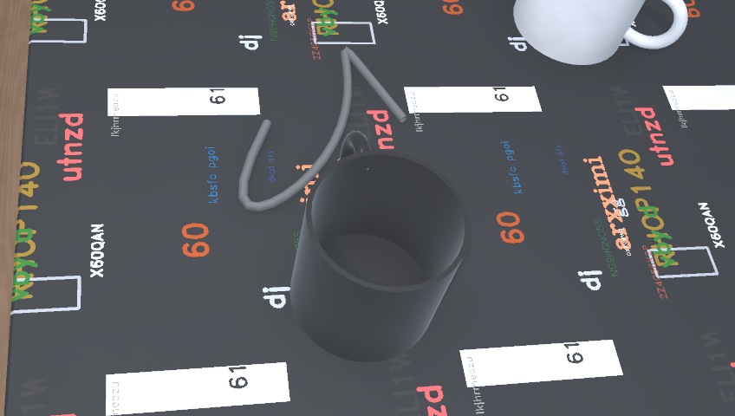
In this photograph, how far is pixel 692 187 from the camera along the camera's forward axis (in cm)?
67.1

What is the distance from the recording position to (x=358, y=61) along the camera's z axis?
676 mm

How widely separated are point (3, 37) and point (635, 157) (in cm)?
144.6

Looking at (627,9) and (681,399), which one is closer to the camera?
(681,399)

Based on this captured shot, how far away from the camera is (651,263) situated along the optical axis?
628 mm

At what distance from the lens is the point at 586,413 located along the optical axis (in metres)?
0.56

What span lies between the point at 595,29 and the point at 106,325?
0.41 metres

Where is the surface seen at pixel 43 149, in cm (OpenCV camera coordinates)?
(-21.2, -3.8, 59.7)

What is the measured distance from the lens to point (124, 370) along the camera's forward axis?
52.6cm

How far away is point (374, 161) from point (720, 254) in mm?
275

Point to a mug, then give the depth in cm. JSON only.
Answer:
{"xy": [378, 243], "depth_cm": 59.6}

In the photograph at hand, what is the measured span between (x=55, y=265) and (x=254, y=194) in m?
0.13

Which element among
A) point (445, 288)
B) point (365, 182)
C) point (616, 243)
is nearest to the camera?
point (445, 288)

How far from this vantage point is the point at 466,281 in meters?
0.60

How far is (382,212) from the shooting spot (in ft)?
1.89

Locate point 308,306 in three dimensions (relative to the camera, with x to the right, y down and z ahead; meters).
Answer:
(-0.034, 0.057, 0.531)

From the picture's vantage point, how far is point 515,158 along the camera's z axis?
659 mm

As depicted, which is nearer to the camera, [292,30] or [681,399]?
[681,399]
